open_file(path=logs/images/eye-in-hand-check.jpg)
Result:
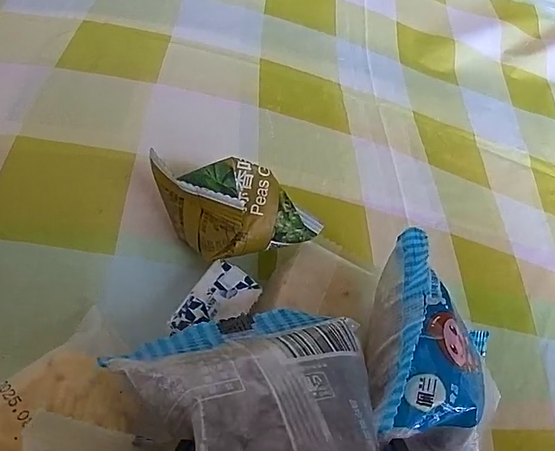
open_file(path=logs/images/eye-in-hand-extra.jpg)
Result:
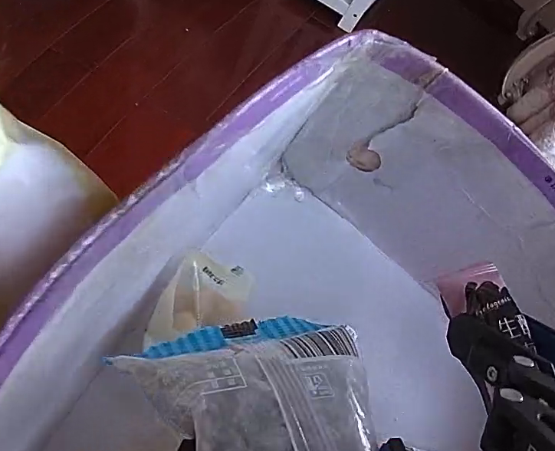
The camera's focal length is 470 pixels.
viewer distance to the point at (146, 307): 8 in
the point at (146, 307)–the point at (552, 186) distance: 7 in
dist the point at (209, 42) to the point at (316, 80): 33 in
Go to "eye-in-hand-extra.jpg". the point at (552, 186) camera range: 7 in
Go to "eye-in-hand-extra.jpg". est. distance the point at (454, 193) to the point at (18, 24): 37 in
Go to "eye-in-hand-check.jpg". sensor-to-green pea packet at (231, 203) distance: 6 in
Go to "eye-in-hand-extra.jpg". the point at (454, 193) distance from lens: 9 in
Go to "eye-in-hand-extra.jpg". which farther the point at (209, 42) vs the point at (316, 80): the point at (209, 42)
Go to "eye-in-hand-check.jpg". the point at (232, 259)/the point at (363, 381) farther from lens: the point at (232, 259)
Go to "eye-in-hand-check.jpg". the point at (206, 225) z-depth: 6 in
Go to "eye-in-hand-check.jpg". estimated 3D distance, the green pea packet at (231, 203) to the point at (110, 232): 2 in
